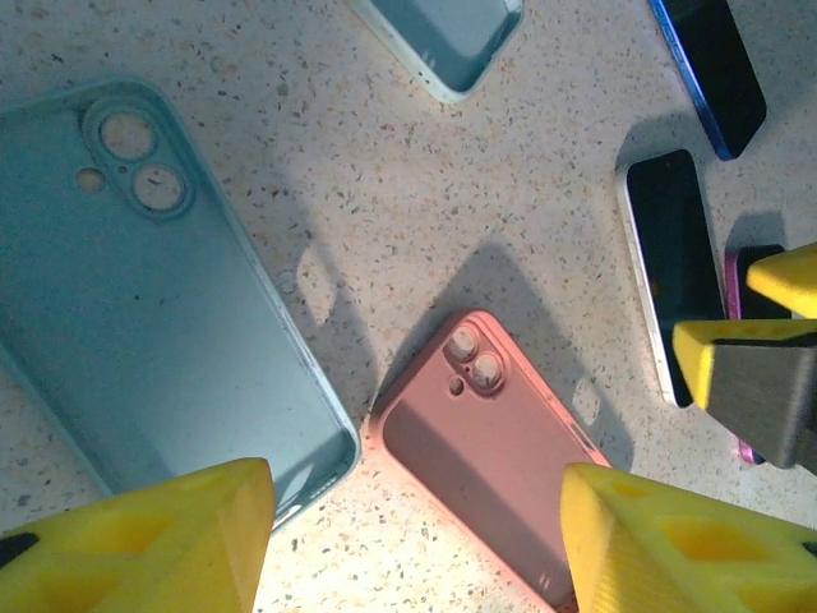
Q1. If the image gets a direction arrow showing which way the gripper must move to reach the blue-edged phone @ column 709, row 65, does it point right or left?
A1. right

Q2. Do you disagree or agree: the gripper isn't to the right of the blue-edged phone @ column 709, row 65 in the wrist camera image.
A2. agree

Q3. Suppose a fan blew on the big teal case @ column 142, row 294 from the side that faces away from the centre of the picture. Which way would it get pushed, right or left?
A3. right

